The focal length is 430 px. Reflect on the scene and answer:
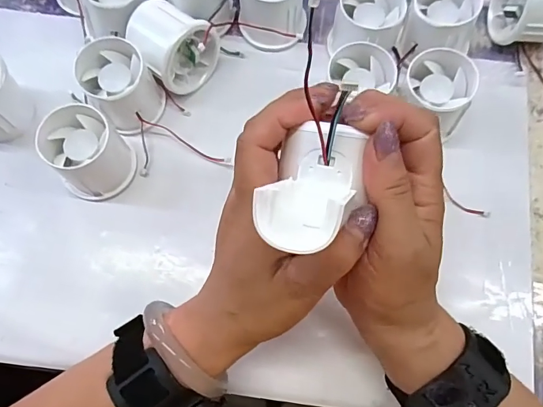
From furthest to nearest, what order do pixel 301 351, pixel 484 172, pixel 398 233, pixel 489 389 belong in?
pixel 484 172
pixel 301 351
pixel 489 389
pixel 398 233

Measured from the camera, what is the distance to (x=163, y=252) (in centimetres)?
32.5

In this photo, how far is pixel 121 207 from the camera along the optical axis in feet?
1.100

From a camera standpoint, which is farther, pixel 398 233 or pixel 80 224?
pixel 80 224

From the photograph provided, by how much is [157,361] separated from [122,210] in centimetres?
14.2

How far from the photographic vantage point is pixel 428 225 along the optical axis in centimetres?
21.0

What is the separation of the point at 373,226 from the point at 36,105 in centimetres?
30.7

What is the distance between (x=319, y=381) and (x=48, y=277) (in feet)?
0.715

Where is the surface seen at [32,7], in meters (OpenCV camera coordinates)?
(-0.217, -0.176, 0.401)

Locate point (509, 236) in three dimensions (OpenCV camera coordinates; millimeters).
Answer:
(181, 26, 321)

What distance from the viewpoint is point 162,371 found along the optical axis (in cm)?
23.1

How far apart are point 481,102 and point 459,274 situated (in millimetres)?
148

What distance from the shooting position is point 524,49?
0.369 meters

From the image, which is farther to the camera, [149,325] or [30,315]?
[30,315]

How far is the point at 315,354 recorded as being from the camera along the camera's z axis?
306 mm

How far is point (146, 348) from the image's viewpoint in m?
0.237

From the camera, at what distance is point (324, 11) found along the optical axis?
0.394 metres

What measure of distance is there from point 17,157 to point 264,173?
25.0 cm

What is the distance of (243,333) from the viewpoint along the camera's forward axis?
0.223 meters

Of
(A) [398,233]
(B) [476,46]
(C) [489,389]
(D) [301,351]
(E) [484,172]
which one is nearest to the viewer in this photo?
(A) [398,233]

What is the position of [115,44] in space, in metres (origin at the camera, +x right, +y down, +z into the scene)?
(-0.118, -0.119, 0.333)

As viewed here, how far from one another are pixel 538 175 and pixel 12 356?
1.384 feet
